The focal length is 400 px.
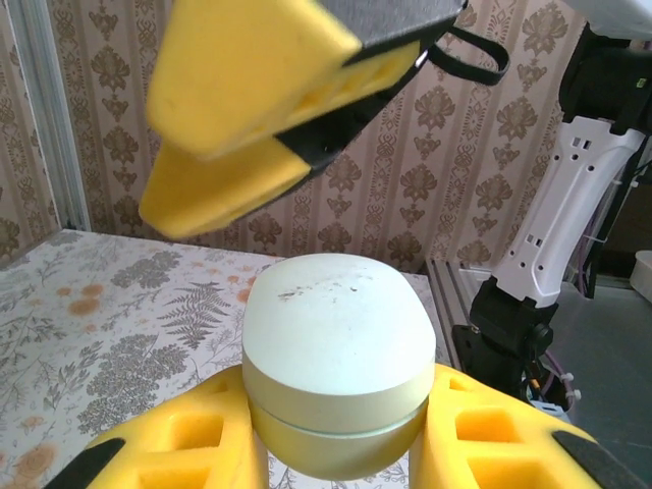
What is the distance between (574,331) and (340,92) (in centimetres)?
70.6

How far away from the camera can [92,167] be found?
0.77 meters

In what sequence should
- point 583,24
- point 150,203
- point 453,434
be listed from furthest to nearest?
point 583,24 → point 150,203 → point 453,434

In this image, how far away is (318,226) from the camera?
791 millimetres

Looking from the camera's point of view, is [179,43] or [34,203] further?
[34,203]

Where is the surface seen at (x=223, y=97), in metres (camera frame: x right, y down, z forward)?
(-0.019, -0.027, 0.072)

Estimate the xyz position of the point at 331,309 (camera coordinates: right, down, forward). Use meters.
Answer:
(0.000, 0.013, 0.079)

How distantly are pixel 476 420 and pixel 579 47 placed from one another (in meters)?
0.43

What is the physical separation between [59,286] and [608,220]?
0.93 metres

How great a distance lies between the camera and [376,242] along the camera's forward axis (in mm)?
799

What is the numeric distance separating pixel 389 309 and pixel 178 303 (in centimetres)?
58.1

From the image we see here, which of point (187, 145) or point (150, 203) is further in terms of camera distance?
point (150, 203)

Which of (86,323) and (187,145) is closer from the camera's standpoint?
(187,145)

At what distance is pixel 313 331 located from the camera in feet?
0.24

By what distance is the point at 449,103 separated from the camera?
67.1 centimetres

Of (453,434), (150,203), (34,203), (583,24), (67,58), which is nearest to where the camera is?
(453,434)

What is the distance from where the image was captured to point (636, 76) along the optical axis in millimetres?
343

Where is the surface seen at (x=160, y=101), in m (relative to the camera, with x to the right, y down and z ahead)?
(-0.031, -0.027, 0.073)

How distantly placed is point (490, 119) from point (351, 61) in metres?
0.69

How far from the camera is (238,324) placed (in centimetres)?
57.6

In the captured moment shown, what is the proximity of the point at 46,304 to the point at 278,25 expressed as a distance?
2.136 feet

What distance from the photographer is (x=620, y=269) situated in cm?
85.6

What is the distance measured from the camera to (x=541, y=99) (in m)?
0.66
